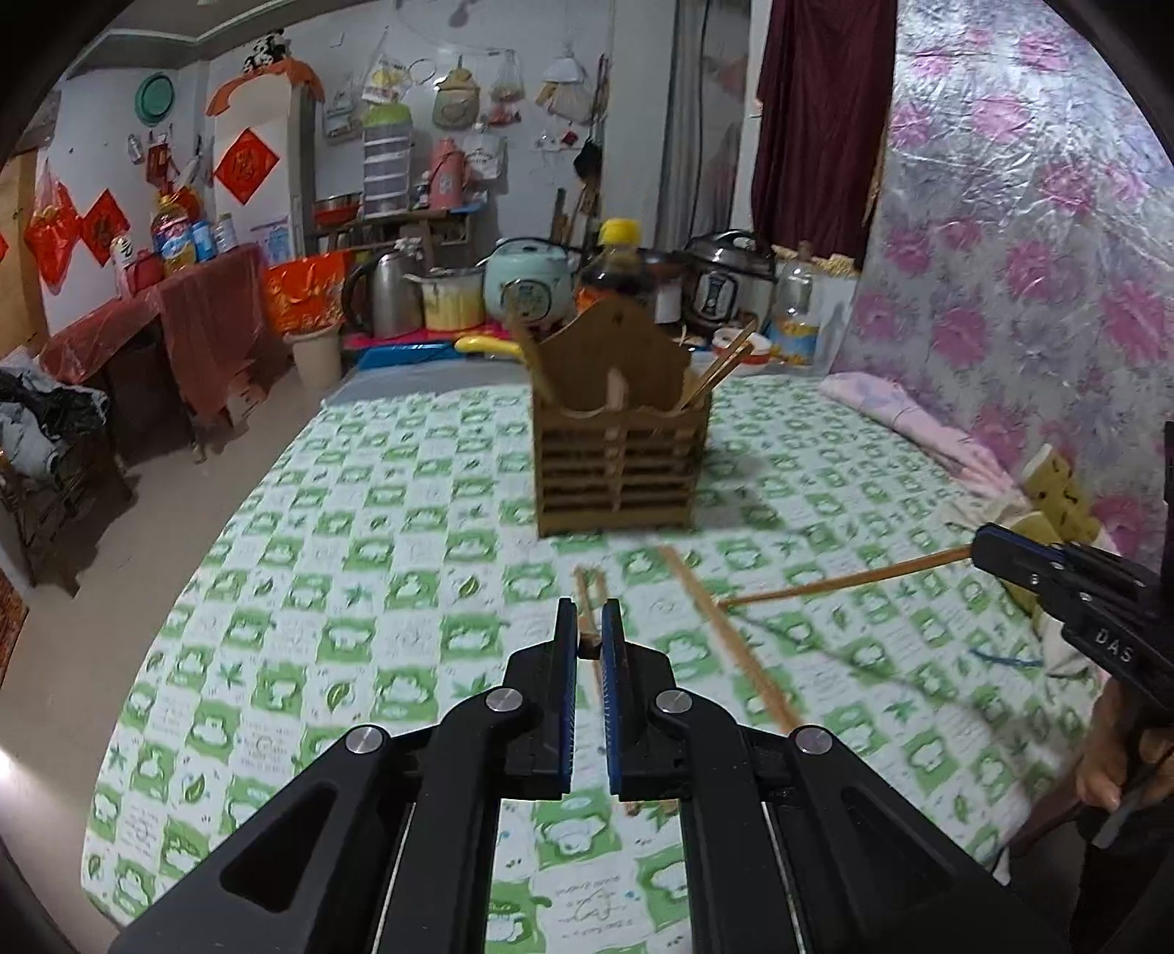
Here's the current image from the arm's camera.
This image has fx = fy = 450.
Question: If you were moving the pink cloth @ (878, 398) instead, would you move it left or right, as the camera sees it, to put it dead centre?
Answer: left

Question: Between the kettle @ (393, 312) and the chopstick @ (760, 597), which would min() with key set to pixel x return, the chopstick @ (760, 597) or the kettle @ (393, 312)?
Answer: the kettle

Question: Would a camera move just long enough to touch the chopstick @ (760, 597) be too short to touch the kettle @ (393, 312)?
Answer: yes

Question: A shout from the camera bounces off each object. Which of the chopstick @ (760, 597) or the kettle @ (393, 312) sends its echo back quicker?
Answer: the chopstick

